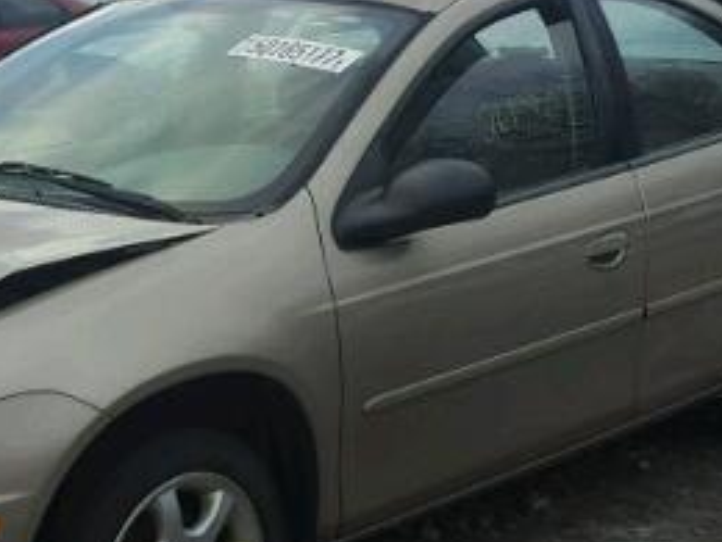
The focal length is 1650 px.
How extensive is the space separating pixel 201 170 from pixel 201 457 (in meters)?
0.74

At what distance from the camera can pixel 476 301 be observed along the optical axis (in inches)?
153

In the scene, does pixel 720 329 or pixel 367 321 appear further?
pixel 720 329

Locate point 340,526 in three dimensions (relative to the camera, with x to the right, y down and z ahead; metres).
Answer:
(-0.05, 0.57, 3.67)

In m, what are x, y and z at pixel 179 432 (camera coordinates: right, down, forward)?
(-0.36, 0.32, 3.24)

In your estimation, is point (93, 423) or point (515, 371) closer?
point (93, 423)

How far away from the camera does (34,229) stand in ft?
11.1

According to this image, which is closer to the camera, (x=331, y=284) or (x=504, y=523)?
(x=331, y=284)

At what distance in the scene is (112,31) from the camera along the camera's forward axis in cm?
443

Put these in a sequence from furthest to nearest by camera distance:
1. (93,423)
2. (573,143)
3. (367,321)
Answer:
(573,143) > (367,321) > (93,423)

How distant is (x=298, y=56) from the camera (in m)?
3.99

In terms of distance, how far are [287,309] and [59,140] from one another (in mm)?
890

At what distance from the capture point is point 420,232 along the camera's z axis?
3.70 m

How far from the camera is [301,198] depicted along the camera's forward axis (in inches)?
141

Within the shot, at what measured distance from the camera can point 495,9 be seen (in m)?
4.23

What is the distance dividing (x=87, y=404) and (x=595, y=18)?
6.98 ft

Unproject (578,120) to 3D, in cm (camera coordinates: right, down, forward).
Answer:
(57, -39, 437)

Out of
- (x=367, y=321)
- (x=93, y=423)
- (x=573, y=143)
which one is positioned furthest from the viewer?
(x=573, y=143)

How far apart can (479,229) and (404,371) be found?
1.43 feet

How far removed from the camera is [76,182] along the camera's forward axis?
12.2 feet

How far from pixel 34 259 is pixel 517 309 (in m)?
1.29

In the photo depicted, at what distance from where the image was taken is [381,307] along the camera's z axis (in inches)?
143

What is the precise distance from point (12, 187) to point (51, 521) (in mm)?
993
